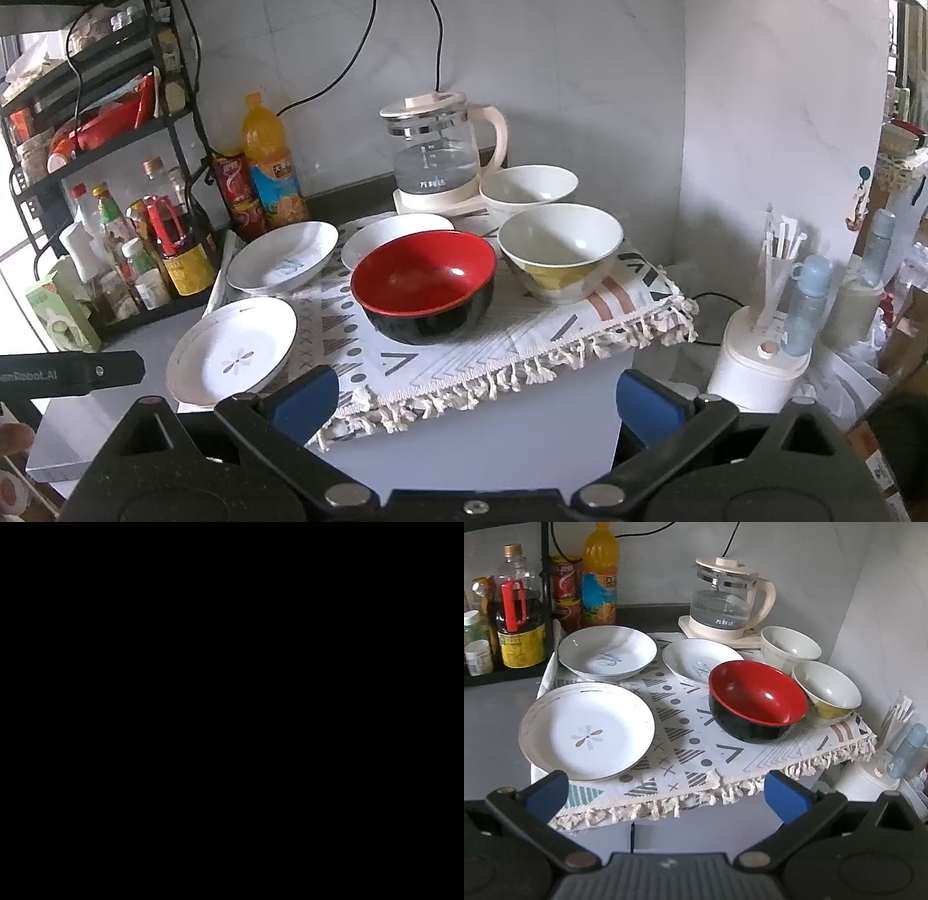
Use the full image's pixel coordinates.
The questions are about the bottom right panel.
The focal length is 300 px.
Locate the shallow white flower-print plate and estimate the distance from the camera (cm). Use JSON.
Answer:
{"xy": [588, 731], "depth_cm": 44.4}

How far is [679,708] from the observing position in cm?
52.9

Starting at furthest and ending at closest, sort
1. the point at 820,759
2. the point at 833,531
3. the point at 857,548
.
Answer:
the point at 857,548
the point at 833,531
the point at 820,759

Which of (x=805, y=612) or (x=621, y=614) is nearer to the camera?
(x=621, y=614)

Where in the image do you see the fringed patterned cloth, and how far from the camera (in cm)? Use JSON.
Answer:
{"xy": [704, 755], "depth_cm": 46.0}

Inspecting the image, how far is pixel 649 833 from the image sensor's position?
0.492 meters

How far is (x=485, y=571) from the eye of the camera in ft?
1.665

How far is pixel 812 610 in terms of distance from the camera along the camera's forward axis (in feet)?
3.459

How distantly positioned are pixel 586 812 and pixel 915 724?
3.060ft

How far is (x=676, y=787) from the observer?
0.405 m

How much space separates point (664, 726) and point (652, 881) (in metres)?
0.440

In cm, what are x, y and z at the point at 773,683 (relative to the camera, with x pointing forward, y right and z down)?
(53.8, 14.5, -5.0)

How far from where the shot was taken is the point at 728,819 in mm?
493

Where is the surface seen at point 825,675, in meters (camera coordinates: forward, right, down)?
(0.606, 0.284, -0.075)

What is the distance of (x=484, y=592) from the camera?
16.85 inches

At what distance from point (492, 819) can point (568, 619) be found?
646mm

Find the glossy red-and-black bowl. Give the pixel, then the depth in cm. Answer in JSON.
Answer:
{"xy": [757, 701], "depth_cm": 54.3}

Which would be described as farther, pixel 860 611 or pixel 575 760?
pixel 860 611

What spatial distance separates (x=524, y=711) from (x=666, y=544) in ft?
1.742

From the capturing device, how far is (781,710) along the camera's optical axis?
20.33 inches
